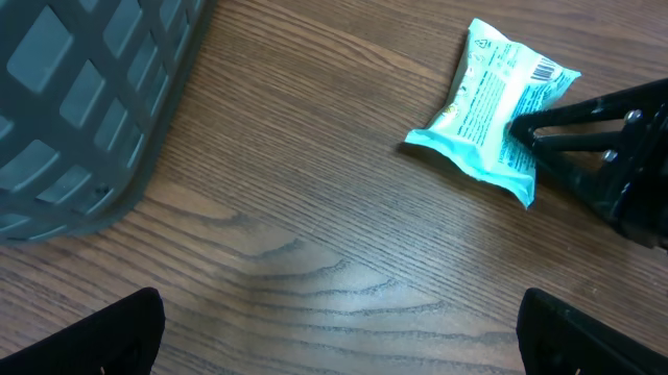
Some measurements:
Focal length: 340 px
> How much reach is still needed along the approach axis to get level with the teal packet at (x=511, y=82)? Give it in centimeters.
16.7
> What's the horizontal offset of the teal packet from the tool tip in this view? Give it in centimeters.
right 12.0
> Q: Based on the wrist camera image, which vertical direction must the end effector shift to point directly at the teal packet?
up
